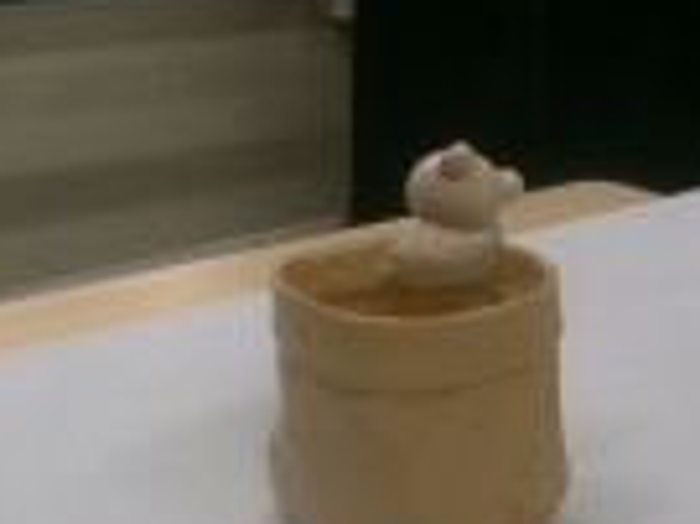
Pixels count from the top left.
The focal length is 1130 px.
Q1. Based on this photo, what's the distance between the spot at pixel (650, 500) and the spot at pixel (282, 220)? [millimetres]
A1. ~1551 millimetres

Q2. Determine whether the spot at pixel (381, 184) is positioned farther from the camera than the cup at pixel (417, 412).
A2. Yes.

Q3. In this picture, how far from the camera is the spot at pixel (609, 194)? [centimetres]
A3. Roughly 75 centimetres from the viewpoint.

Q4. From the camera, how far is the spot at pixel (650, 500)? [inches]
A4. About 13 inches from the camera.

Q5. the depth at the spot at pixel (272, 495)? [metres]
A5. The spot at pixel (272, 495) sits about 0.33 metres away.

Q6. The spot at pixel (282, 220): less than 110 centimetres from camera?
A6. No.

